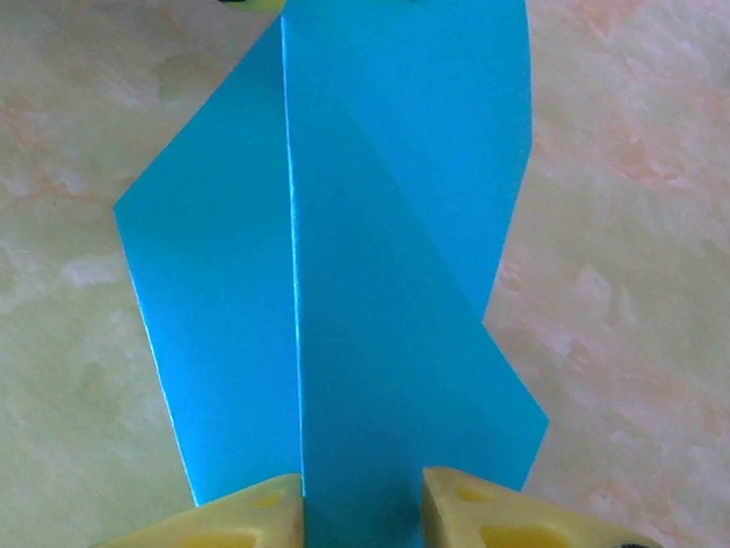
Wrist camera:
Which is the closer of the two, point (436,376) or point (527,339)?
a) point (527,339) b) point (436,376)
b

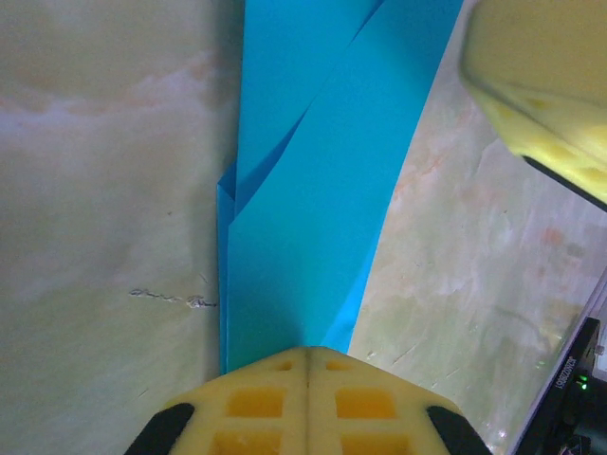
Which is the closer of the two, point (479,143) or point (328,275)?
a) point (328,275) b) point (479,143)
a

